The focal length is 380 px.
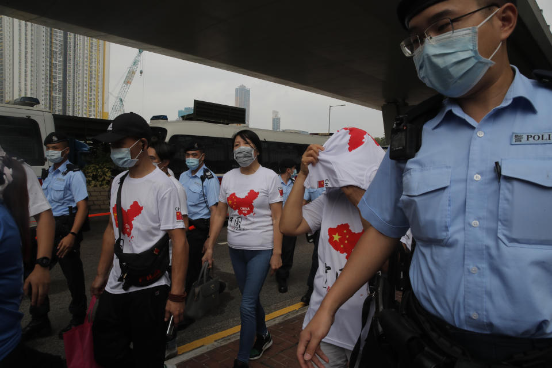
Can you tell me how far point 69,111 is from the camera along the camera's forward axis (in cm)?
4603

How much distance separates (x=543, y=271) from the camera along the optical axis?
107cm

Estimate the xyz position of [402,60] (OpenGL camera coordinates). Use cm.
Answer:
(536, 523, -1602)

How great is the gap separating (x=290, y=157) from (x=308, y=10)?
6388 mm

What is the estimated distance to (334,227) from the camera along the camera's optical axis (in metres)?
2.43

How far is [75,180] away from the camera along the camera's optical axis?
473 cm

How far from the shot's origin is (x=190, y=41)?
13.9m

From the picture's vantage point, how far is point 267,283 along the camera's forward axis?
6.26 meters

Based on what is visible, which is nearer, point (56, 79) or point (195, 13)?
point (195, 13)

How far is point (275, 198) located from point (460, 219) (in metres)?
2.69

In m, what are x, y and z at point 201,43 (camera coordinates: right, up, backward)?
(-2.80, 5.26, -14.24)

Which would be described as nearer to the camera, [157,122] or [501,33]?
[501,33]

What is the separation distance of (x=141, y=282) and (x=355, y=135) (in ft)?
5.81

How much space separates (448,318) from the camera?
1226mm

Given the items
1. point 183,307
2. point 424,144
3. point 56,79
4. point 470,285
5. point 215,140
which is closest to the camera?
point 470,285

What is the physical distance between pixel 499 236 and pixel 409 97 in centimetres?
2712

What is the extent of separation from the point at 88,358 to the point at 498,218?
2623 mm

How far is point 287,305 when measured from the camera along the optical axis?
17.4 feet

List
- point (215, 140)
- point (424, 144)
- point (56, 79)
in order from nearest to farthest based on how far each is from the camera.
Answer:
point (424, 144)
point (215, 140)
point (56, 79)

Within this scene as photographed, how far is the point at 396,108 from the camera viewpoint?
27.1 meters

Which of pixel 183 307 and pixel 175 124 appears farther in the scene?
pixel 175 124

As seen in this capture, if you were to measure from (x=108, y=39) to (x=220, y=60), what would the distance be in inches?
181

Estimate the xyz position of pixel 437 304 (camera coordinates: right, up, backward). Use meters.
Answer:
(0.54, -0.40, -1.26)
